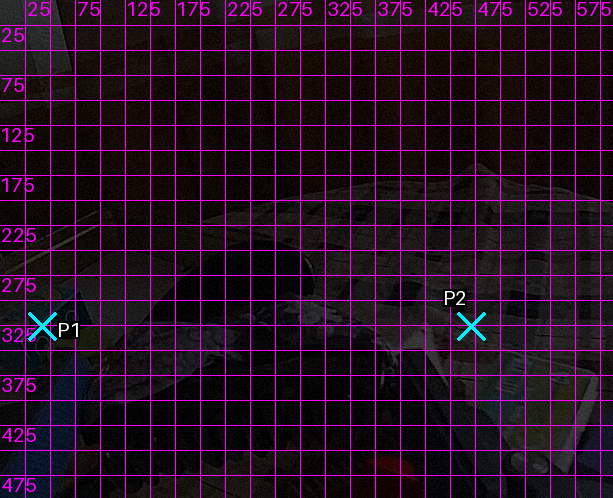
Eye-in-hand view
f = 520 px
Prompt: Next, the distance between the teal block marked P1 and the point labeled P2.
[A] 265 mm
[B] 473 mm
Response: [A]

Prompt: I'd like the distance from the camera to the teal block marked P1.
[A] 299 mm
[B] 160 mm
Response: [A]

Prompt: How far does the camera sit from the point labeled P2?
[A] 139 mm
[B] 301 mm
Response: [B]

